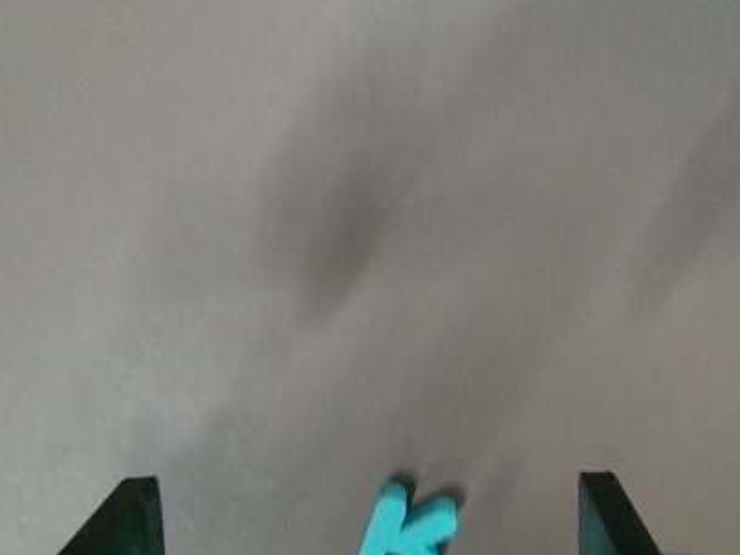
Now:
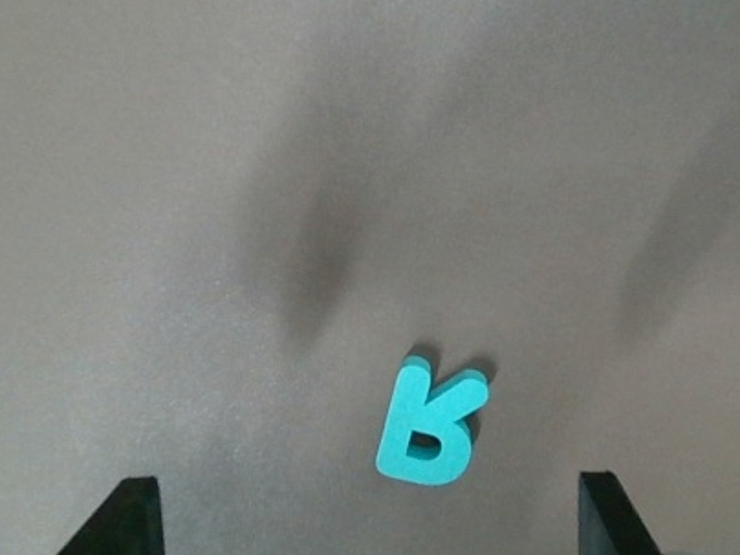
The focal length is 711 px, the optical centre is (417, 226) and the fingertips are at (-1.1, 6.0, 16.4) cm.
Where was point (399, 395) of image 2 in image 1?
[377, 519]
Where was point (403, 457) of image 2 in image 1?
out of view
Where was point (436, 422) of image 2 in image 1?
[408, 547]
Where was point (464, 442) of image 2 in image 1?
out of view
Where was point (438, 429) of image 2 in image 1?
[410, 553]
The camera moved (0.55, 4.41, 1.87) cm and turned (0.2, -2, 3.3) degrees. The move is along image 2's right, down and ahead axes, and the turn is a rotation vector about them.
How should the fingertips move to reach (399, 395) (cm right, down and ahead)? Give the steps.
Same point in image 1: (377, 519)
Lens distortion: small
With the camera's turn undone = (377, 519) rotated by (-0.2, 2, -3.3) degrees = (419, 523)
Parallax in y = 523 - 395 = 128 px
Pixels from centre = 523 - 226 = 297 px
Depth = (focal length * move down - pixels from centre * move ahead) / parallax = (711 * 4.41 - 297 * 1.87) / 128 = (3135.51 - 555.39) / 128 = 2580.12 / 128 = 20.2 cm
Right of the camera = (x - centre x) * depth / focal length = (399 - 417) * 20.2 / 711 = -0.5 cm
Down from the camera = (y - centre y) * depth / focal length = (395 - 226) * 20.2 / 711 = 4.8 cm
Offset = (right, down, depth) - fingertips = (-0.5, 4.8, 20.2) - (-1.1, 6.0, 16.4) = (0.6, -1.2, 3.8) cm
Between the fingers? no
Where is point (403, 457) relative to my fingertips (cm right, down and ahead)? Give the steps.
Same point in image 1: out of view, so can't triangulate
Estimated depth ~ 19.9 cm
Right of the camera = (x - centre x) * depth / focal length = (403 - 417) * 19.9 / 711 = -0.4 cm
Down from the camera = (y - centre y) * depth / focal length = (457 - 226) * 19.9 / 711 = 6.5 cm
Offset = (right, down, depth) - fingertips = (-0.4, 6.5, 19.9) - (-1.1, 6.0, 16.4) = (0.7, 0.5, 3.5) cm
Between the fingers? no
